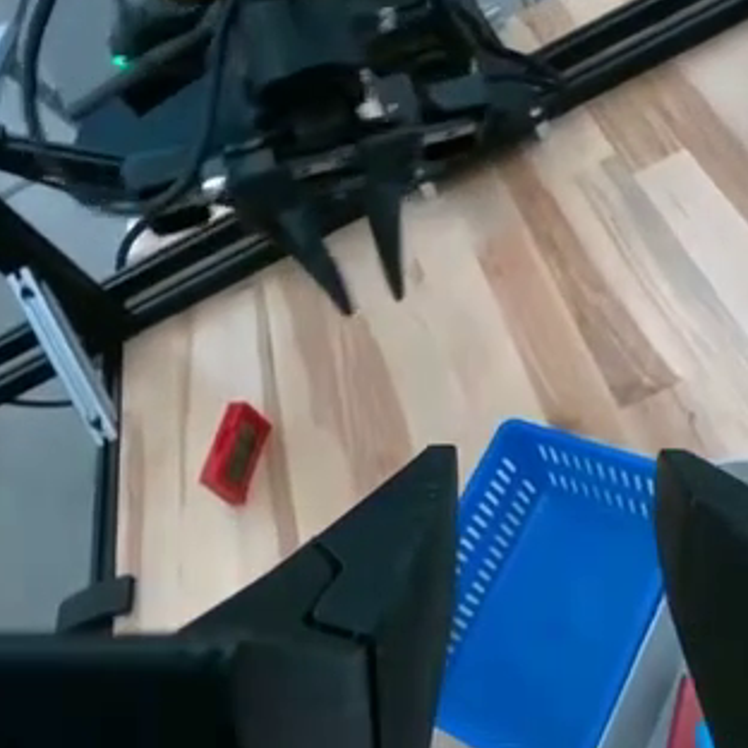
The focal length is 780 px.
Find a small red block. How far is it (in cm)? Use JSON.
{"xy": [240, 437], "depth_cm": 53.9}
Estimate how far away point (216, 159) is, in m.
0.37
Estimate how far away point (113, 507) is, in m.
0.58
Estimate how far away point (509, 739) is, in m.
0.38
